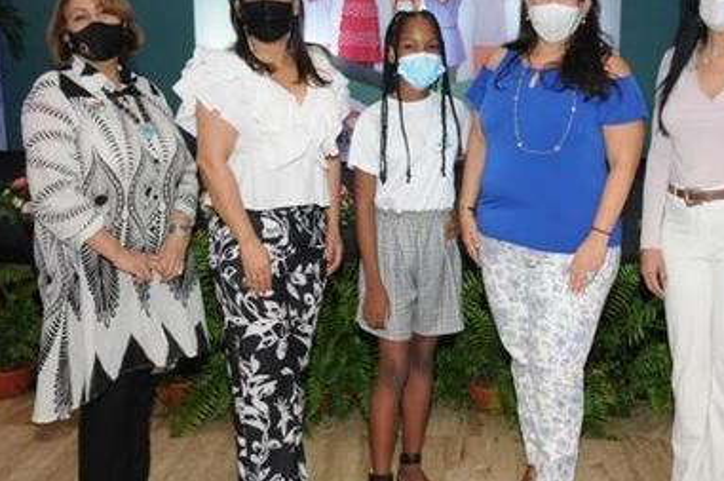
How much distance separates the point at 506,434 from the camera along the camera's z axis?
149 inches

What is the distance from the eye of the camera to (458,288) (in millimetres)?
2986

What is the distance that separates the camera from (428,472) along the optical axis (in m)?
3.47

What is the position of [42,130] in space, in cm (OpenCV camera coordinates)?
(-86, -30, 271)

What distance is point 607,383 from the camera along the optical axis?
3.84 m

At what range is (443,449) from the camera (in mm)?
3667

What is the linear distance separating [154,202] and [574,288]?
1.24m

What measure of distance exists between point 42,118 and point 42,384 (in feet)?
2.50

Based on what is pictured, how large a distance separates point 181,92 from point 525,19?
3.25 ft

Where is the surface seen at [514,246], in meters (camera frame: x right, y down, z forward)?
(0.43, 0.02, 2.74)

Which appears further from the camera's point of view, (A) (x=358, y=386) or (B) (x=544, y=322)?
(A) (x=358, y=386)

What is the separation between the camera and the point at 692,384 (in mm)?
2765

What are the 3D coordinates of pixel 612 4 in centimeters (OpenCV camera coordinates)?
(200, -188, 758)

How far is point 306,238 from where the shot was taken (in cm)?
285

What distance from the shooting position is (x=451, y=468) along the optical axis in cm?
349

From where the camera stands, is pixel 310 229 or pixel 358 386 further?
pixel 358 386

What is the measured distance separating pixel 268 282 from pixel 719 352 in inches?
51.0

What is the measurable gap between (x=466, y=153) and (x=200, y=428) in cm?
172

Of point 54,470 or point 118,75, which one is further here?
point 54,470

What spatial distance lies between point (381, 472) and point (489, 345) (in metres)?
1.04

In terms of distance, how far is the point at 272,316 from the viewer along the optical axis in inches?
111
